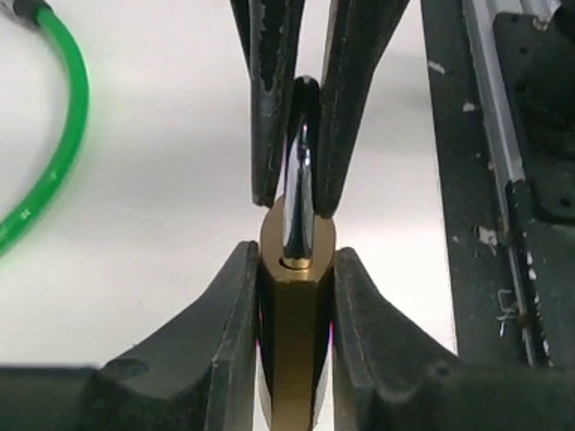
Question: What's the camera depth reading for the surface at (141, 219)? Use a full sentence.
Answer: The picture puts the surface at (141, 219) at a depth of 12.6 inches.

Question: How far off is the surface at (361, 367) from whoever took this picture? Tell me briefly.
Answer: The depth at the surface at (361, 367) is 3.0 inches.

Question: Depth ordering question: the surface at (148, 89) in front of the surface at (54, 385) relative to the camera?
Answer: No.

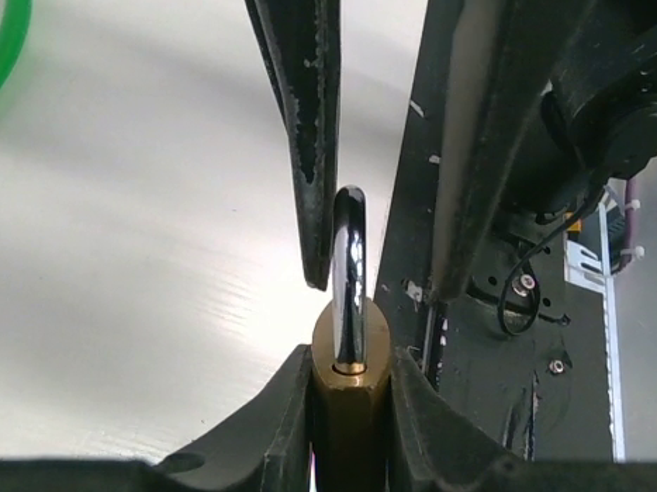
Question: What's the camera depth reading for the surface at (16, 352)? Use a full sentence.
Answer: The picture puts the surface at (16, 352) at a depth of 9.2 inches.

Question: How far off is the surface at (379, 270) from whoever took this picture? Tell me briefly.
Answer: The depth at the surface at (379, 270) is 12.6 inches.

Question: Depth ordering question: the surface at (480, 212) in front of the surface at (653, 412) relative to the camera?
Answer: Yes.

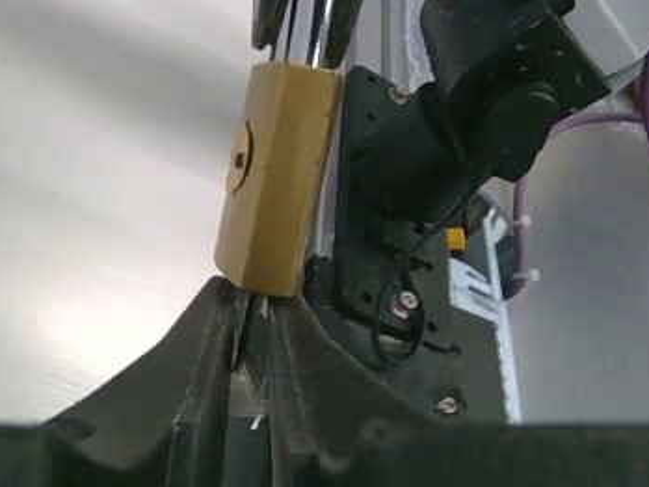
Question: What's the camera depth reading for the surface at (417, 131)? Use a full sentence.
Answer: The picture puts the surface at (417, 131) at a depth of 15.0 inches.

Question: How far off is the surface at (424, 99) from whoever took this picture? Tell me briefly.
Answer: The depth at the surface at (424, 99) is 15.1 inches.

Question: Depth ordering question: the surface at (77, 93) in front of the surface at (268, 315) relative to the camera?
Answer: No.

